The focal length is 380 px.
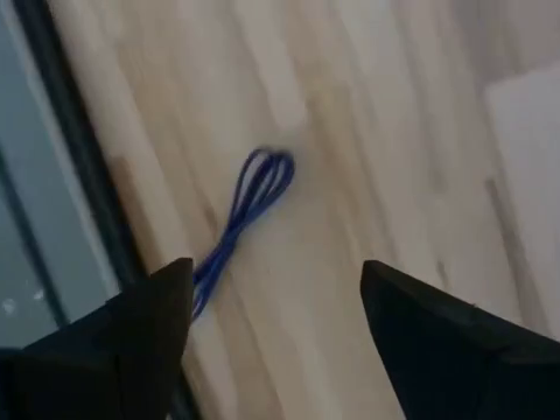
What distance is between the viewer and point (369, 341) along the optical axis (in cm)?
25.4

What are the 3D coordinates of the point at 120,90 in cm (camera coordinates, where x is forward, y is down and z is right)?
(26.4, -8.6, -11.5)

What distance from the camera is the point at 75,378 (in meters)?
0.043

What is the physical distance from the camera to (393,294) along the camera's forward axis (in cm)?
9.0

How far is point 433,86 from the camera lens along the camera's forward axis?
0.736 ft

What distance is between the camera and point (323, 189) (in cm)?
24.5

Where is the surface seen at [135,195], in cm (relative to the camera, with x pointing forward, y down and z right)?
(27.3, -1.1, -10.7)

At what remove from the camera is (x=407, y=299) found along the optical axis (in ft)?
0.277

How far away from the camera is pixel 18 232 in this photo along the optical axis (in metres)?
0.296

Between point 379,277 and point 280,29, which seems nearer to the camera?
point 379,277

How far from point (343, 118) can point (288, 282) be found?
0.372 feet

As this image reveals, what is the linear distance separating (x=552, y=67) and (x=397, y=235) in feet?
0.395

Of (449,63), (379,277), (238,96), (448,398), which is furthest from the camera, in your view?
(238,96)

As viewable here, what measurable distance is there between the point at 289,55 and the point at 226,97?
0.048 m

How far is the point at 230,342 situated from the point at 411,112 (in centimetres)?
19.7

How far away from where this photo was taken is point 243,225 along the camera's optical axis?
10.02 inches

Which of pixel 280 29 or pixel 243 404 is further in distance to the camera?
pixel 243 404
